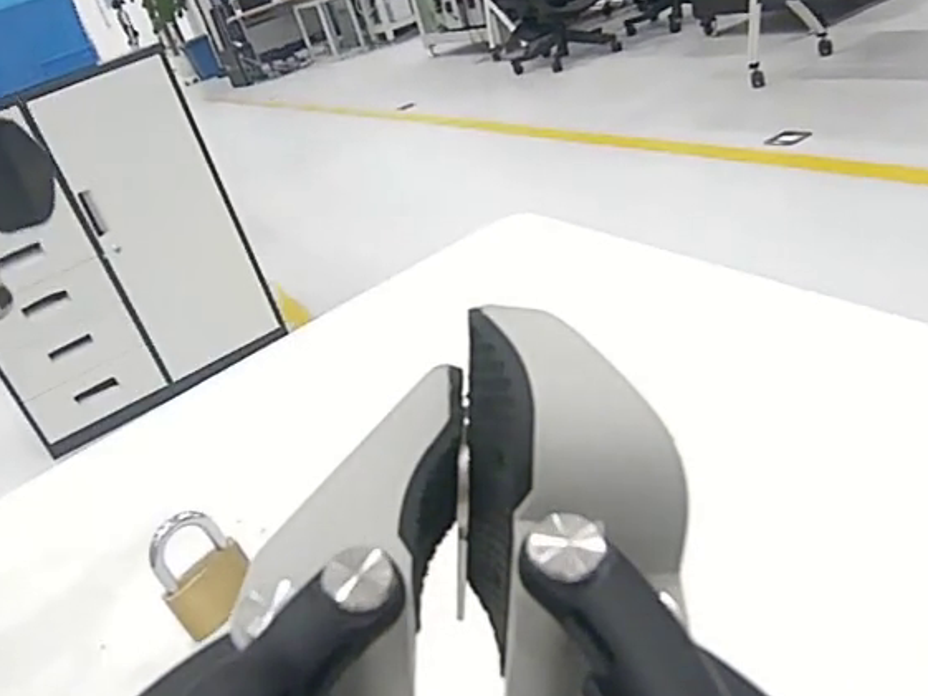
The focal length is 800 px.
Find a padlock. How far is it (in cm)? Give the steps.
Pixel: (210, 586)
Edges: (164, 598), (234, 542)
Span in pixels = √((234 − 164)² + (598 − 542)²) = 90 px
Actual span ≈ 4.5 cm
Distance = focal length × actual span ÷ span in pixels = 800 × 4.5 ÷ 90 = 40.0 cm
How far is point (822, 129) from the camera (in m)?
2.43
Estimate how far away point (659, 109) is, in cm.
312.8
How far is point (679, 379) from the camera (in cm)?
43.6
